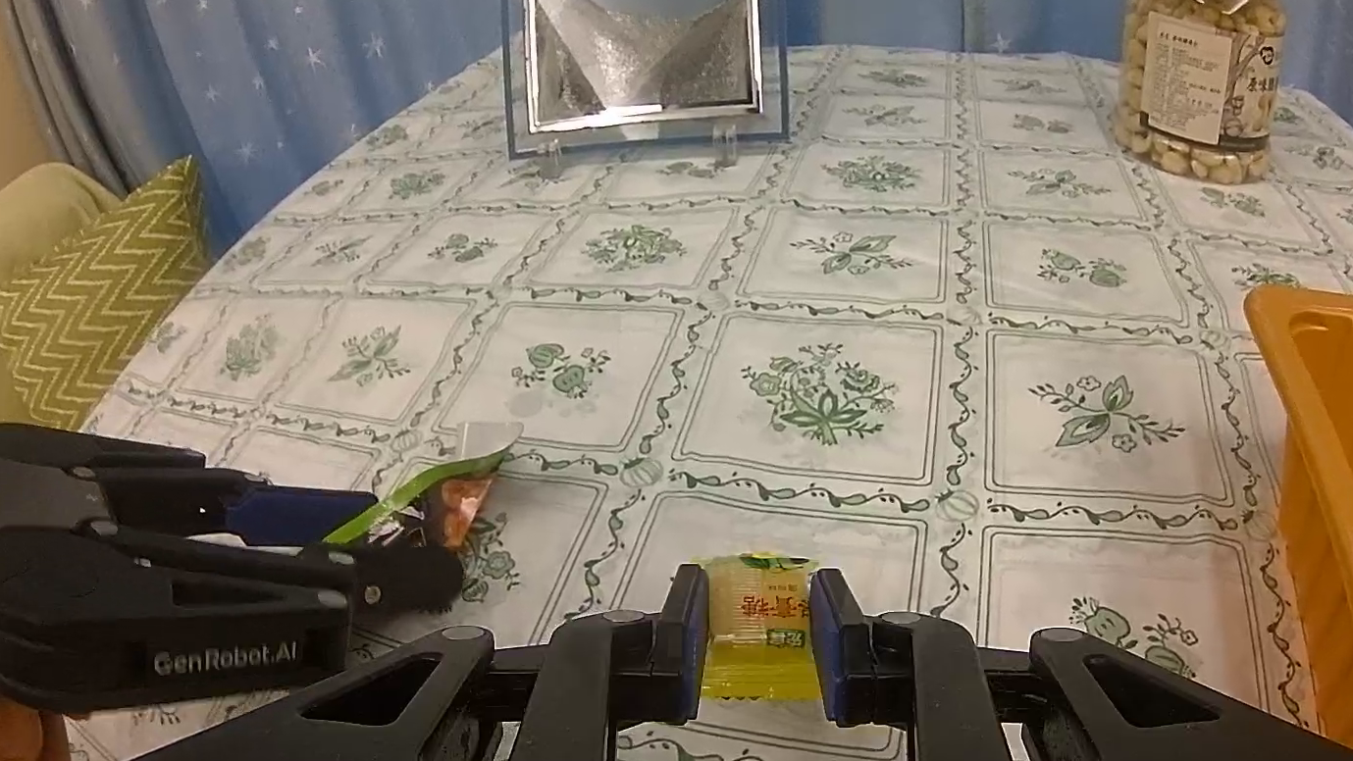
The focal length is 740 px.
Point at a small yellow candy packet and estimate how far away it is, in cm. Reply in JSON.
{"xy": [758, 610], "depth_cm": 12.6}
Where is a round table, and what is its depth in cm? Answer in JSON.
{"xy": [859, 281], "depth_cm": 29.8}
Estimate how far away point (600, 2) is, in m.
0.380
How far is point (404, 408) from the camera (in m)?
0.273
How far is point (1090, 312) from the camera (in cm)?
26.8
